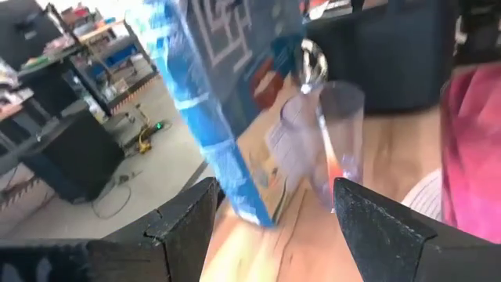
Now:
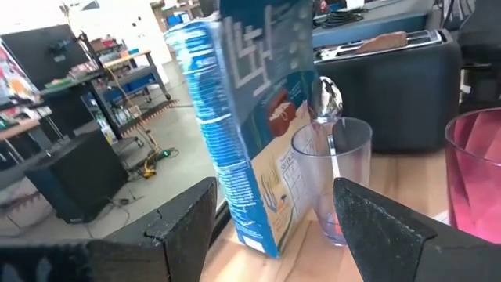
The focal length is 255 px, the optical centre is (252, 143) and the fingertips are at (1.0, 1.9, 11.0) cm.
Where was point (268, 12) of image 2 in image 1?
out of view
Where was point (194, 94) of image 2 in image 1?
[166, 75]
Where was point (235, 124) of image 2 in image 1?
[215, 104]
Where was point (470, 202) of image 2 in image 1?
[463, 165]
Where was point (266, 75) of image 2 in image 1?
[246, 46]
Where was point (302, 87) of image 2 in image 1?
[289, 53]
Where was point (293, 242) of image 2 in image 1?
[290, 211]
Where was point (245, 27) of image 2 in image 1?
out of view
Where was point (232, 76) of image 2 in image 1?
[205, 53]
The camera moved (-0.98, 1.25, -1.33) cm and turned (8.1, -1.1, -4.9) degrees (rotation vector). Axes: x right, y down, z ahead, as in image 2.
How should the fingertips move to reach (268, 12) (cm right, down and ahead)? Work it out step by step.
Match in image 1: out of view, so can't triangulate
Estimated depth ≈ 25.1 cm
Right of the camera ≈ 1.6 cm
Down from the camera ≈ -13.1 cm
From the fingertips = (right, down, depth) - fingertips = (1.6, -13.1, 25.1) - (1.0, 1.9, 11.0) = (0.6, -15.0, 14.1) cm
Between the fingers? no
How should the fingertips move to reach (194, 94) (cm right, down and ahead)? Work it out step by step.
Match in image 1: (166, 75)
Lens distortion: small
Corrected for the turn = (166, 75) rotated by (-8.1, 1.1, 4.9) degrees = (178, 106)
Shift in x = 178 - 194 = -16 px
Pixels from centre = 178 - 252 = -74 px
Depth = (focal length · move right - pixels from centre · move ahead) / shift = (255 · (-0.98) - (-74) · (-1.33)) / (-16) = (-249.9 - 98.42) / (-16) = -348.32 / (-16) = 21.8 cm
Right of the camera = (x - centre x) · depth / focal length = (194 - 252) · 21.8 / 255 = -5.0 cm
Down from the camera = (y - centre y) · depth / focal length = (94 - 143) · 21.8 / 255 = -4.2 cm
From the fingertips = (right, down, depth) - fingertips = (-5.0, -4.2, 21.8) - (1.0, 1.9, 11.0) = (-6.0, -6.1, 10.8) cm
Between the fingers? no
